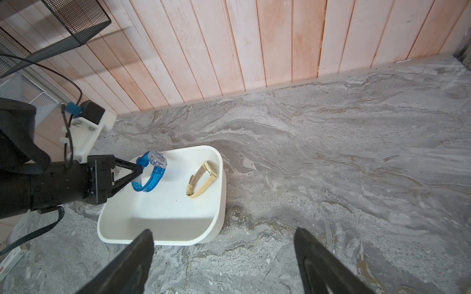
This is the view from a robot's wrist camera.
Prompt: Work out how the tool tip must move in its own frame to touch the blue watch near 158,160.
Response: left 13.8 cm, down 8.6 cm, forward 22.1 cm

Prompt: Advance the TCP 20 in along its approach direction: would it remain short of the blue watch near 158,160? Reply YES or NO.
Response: NO

